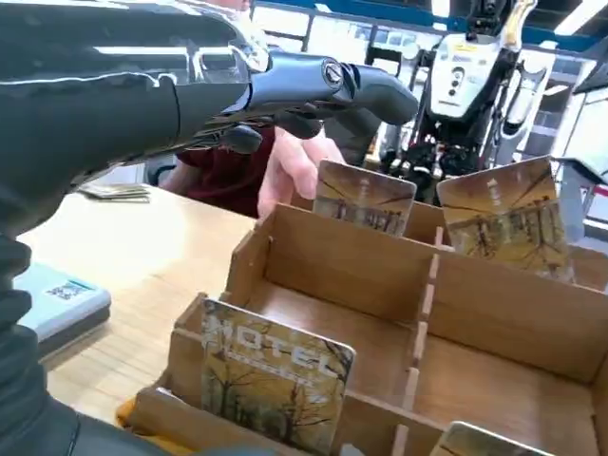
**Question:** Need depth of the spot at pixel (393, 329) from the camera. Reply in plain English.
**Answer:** About 25.4 centimetres from the camera.

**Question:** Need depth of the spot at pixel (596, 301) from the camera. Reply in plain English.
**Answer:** About 21.3 centimetres from the camera.

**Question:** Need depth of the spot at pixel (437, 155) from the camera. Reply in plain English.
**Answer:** About 194.8 centimetres from the camera.

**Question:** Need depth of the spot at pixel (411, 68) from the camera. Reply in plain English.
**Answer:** About 194.0 centimetres from the camera.

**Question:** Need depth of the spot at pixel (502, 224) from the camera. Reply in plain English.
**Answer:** About 21.7 centimetres from the camera.

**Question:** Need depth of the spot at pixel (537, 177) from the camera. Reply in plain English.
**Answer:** About 20.1 centimetres from the camera.

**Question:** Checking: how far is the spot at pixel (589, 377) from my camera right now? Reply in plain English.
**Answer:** Close to 22.8 centimetres.

